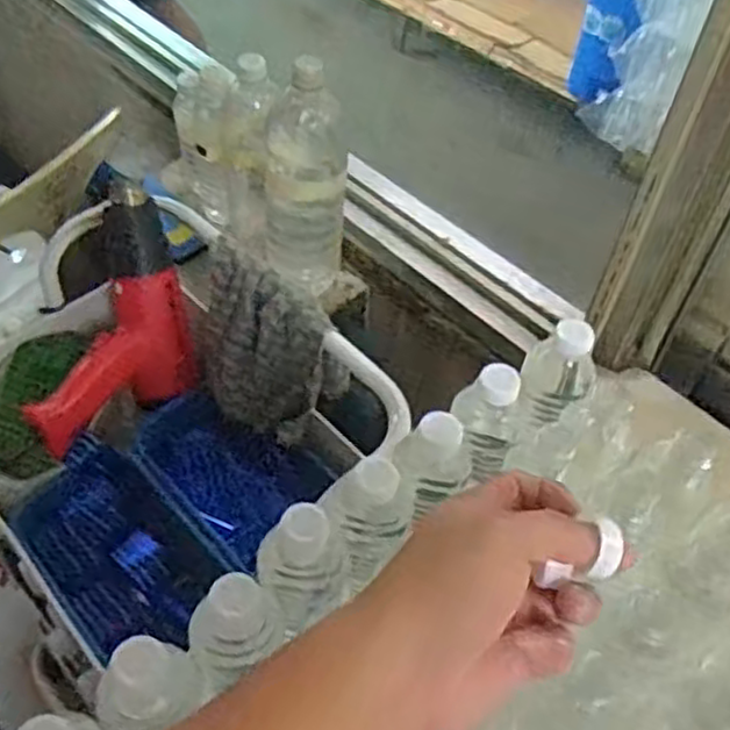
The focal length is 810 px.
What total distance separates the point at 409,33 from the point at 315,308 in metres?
2.206

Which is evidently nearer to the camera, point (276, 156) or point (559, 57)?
point (276, 156)

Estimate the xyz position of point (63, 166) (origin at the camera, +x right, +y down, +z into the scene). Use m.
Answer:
(-0.387, -0.254, 1.015)

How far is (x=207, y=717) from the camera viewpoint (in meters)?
0.308

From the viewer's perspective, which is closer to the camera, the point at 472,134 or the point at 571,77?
the point at 571,77

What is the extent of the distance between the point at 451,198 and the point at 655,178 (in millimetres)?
2285

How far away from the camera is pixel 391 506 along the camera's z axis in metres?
0.478

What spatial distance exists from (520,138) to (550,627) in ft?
7.926

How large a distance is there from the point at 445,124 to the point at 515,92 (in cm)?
32.4

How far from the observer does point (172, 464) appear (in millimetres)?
806

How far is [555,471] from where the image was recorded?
527 millimetres

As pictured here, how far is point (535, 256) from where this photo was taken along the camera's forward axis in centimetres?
268.4

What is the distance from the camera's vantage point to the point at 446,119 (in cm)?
277.0

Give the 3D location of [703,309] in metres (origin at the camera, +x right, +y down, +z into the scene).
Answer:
(0.312, -0.051, 0.747)

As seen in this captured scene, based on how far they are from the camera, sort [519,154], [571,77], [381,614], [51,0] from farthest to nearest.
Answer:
1. [519,154]
2. [571,77]
3. [51,0]
4. [381,614]

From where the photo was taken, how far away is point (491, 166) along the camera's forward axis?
8.857ft

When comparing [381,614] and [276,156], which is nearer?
[381,614]

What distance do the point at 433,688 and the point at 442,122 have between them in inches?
104.86

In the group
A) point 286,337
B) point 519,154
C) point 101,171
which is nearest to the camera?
point 286,337

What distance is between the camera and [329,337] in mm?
725

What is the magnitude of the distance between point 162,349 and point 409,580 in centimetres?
55.2

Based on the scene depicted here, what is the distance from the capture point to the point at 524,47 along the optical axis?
237.3 centimetres

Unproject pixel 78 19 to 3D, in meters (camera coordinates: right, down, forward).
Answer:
(-0.513, -0.620, 1.407)
